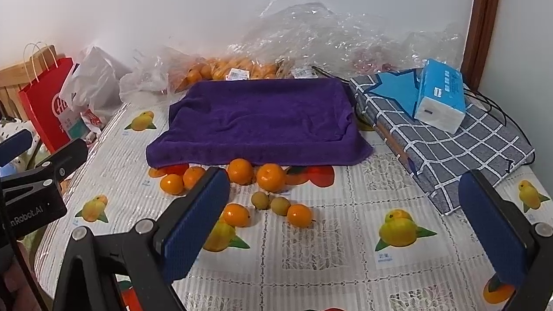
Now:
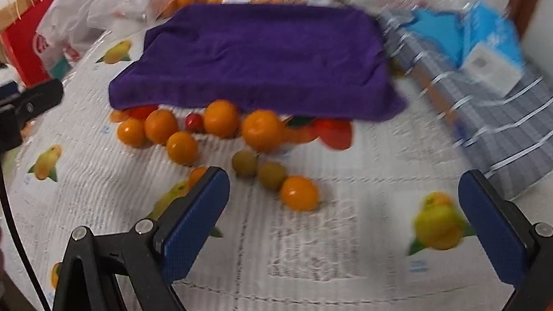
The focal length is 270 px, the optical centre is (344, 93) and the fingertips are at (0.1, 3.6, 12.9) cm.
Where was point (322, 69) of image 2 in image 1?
[309, 130]
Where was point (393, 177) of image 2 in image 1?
[364, 201]
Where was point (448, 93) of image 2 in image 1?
[401, 139]
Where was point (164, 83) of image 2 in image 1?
[194, 147]
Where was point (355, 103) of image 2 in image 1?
[334, 153]
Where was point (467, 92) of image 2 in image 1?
[415, 137]
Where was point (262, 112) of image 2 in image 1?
[270, 165]
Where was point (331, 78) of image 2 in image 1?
[316, 137]
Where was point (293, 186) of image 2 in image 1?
[294, 210]
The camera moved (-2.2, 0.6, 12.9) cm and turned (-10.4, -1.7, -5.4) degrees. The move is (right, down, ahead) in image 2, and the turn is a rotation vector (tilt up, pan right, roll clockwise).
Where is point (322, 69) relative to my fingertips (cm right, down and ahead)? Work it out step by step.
Match in image 1: (309, 130)
Lens distortion: small
Corrected for the turn = (309, 130) rotated by (10.4, 1.7, 5.4) degrees = (316, 78)
Disparity in y = 78 - 69 = 9 px, too small to triangulate
Depth ≈ 36.4 cm
Right of the camera = (x - centre x) × depth / focal length = (322 - 344) × 36.4 / 270 = -3.0 cm
Down from the camera = (y - centre y) × depth / focal length = (69 - 93) × 36.4 / 270 = -3.2 cm
Offset = (right, down, depth) - fingertips = (-3.0, -3.2, 36.4) - (0.1, 3.6, 12.9) = (-3.1, -6.8, 23.5) cm
Between the fingers? no
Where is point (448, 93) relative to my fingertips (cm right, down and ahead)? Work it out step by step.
Match in image 1: (401, 139)
Lens distortion: too large to triangulate
Depth ≈ 29.8 cm
Right of the camera ≈ 12.1 cm
Down from the camera ≈ 0.0 cm
Offset = (right, down, depth) - fingertips = (12.1, 0.0, 29.8) - (0.1, 3.6, 12.9) = (12.0, -3.6, 16.9) cm
Between the fingers? no
